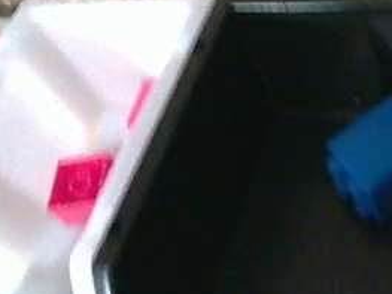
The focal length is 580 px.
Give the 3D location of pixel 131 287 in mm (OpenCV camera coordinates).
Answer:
(-24, 53, 223)

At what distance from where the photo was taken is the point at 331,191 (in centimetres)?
28.1

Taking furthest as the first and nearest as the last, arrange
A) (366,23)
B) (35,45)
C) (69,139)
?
(69,139) → (35,45) → (366,23)

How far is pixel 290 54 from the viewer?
28.2 centimetres

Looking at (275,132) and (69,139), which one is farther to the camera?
(69,139)

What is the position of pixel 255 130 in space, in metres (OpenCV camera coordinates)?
(0.031, -0.008, 0.301)

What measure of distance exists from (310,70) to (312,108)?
0.030 metres

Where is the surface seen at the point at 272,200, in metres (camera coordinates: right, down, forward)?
(0.038, 0.027, 0.293)

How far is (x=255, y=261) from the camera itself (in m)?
0.276

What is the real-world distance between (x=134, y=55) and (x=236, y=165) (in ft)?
0.308

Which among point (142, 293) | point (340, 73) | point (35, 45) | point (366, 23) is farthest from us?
point (35, 45)

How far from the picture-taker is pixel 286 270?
0.874 ft

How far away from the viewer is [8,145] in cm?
32.9

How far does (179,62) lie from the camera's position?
265mm

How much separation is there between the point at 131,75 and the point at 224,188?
0.107m

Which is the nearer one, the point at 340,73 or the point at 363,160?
the point at 363,160

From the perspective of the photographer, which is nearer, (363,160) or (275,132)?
(363,160)

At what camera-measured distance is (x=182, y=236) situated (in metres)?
0.249

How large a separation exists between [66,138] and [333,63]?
0.168 m

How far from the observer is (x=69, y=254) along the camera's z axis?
331 millimetres

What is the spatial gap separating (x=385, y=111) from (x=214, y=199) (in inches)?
3.45

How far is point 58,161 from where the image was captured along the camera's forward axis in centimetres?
33.8

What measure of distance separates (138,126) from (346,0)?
102mm
